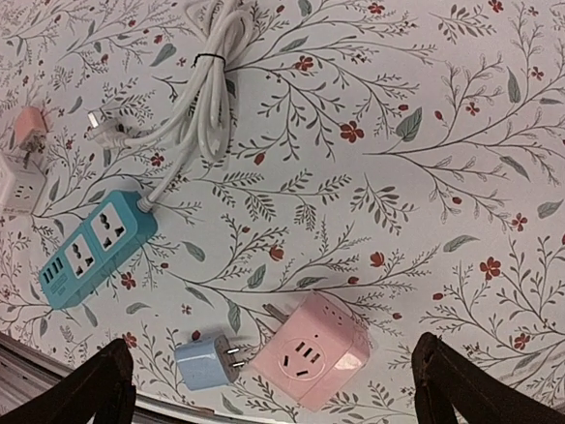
<question>Which sideways error, left or right from the camera's view, does the gripper have when the blue power strip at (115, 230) is the reference?</question>
<answer>right</answer>
<question>Starting from the centre of the picture, which direction leads away from the blue power strip, right or left?</question>
<answer>right</answer>
